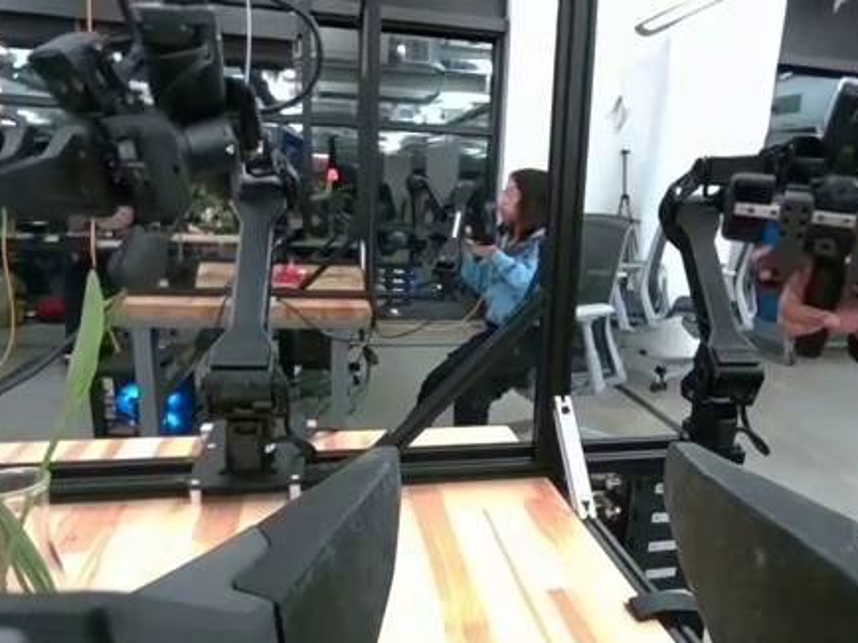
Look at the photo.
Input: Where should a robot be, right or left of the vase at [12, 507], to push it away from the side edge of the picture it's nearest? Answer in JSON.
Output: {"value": "left"}
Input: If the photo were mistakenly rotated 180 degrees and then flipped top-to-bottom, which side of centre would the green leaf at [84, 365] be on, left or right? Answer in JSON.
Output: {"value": "right"}
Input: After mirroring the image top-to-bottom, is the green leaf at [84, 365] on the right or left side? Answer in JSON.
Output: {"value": "left"}
